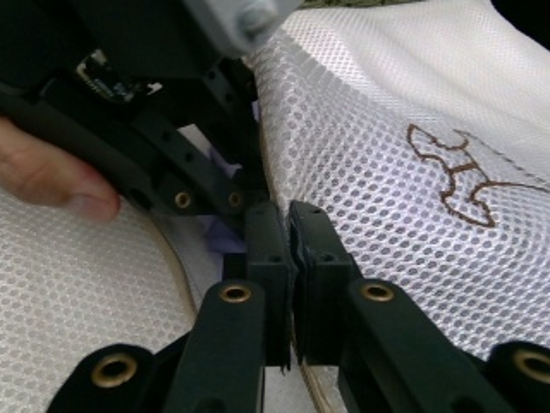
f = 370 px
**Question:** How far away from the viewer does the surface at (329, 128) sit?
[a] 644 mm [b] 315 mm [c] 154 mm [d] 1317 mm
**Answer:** c

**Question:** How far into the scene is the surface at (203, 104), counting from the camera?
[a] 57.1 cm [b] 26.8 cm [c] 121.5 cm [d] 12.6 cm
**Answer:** d

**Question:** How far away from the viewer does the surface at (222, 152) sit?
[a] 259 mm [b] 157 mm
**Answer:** b

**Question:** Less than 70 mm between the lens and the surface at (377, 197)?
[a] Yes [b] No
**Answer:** b

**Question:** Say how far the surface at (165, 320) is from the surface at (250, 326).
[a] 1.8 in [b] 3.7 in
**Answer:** b

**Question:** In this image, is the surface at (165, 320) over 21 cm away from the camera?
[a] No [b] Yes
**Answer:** a

